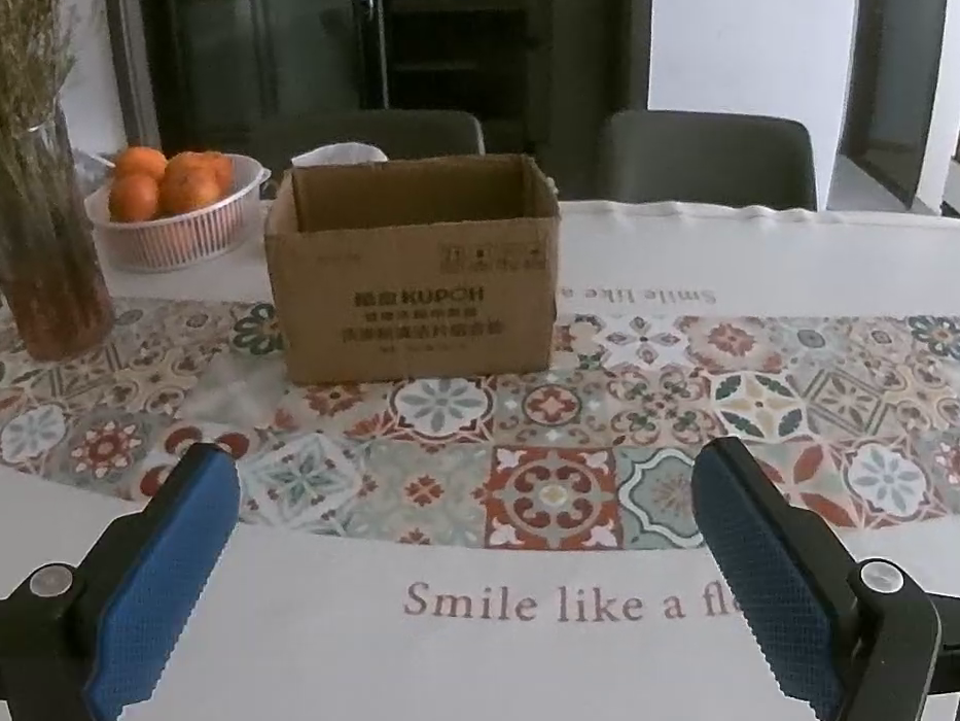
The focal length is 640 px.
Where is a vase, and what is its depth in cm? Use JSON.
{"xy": [27, 201], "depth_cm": 50.7}
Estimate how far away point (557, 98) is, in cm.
186.4
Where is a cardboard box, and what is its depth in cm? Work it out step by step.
Location: (398, 266)
Edges: (270, 277), (557, 260)
Apparent size = sqrt((557 - 270)**2 + (277 - 260)**2) = 288 px
Real size ~ 22.7 cm
Distance from the camera = focal length * real size / apparent size = 640 * 22.7 / 288 = 50.4 cm
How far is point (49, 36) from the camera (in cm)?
47.9
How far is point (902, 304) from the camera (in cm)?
62.3
